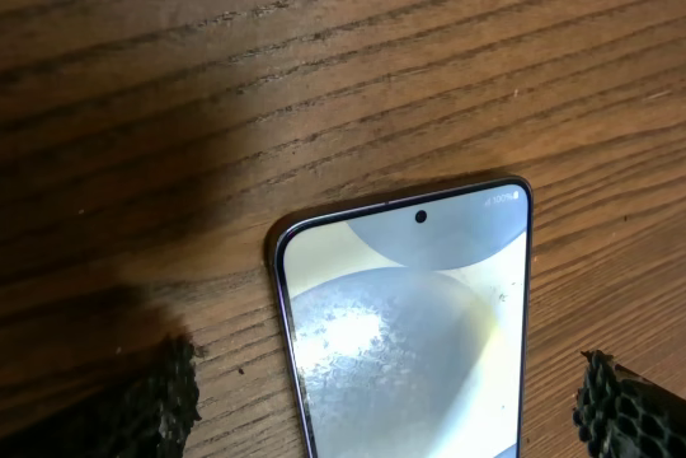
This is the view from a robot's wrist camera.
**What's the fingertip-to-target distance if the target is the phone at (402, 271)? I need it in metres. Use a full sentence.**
The phone at (402, 271) sits 0.027 m from the gripper's fingertips.

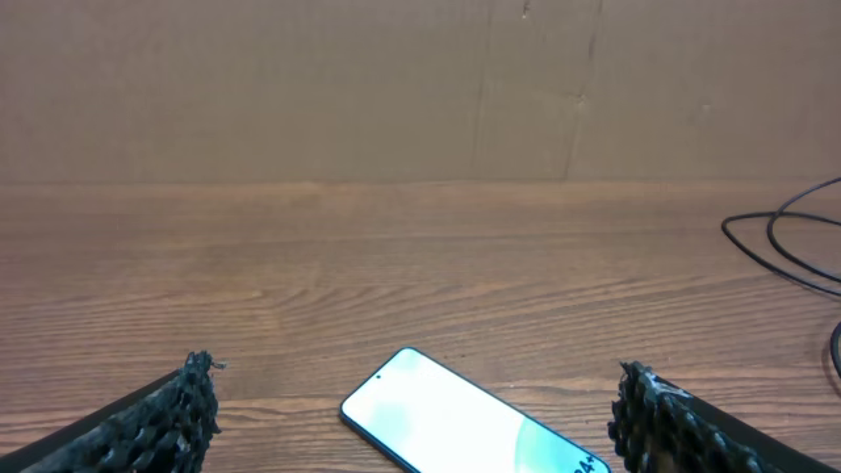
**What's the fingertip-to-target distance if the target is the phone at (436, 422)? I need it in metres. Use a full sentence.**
The phone at (436, 422) sits 0.197 m from the gripper's fingertips.

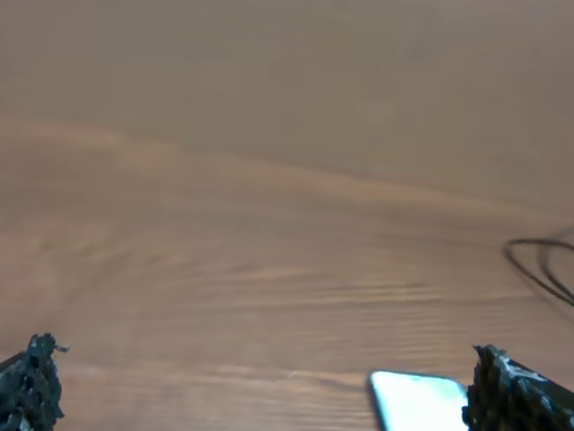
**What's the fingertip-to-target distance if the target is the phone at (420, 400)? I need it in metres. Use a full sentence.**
The phone at (420, 400) sits 0.260 m from the gripper's fingertips.

